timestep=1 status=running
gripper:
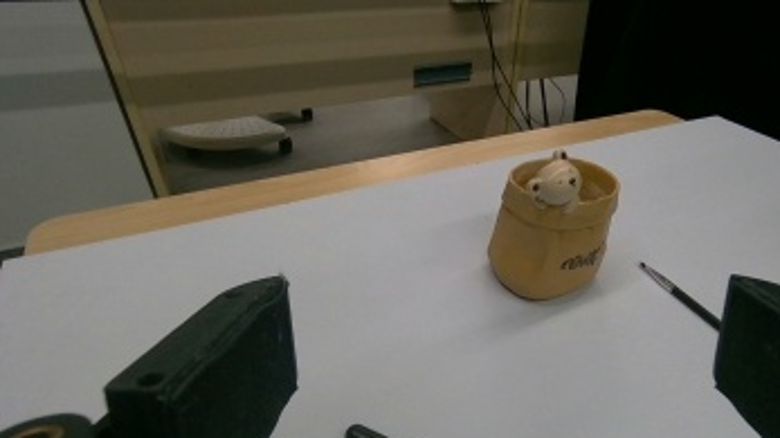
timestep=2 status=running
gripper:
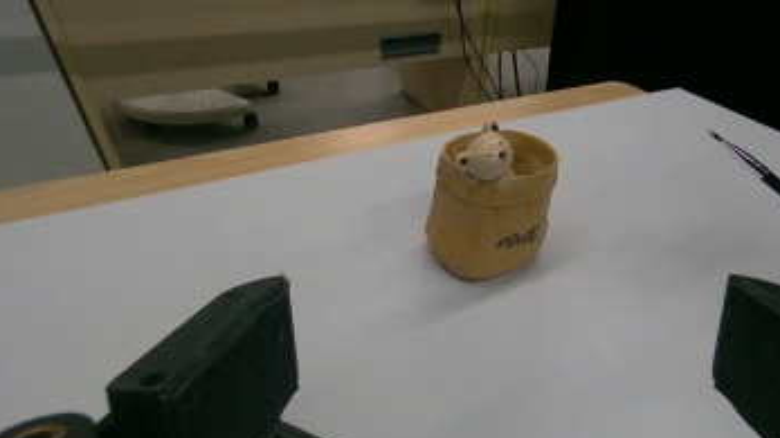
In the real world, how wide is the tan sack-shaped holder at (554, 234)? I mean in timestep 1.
8 centimetres
